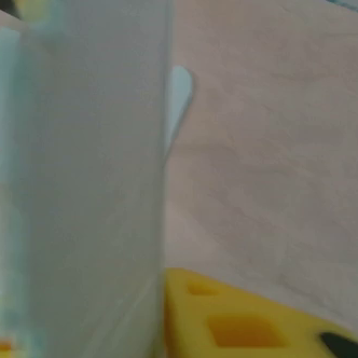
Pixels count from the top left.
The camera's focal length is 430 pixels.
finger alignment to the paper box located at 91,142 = left: 1 cm, up: 5 cm
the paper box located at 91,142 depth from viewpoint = 6 cm
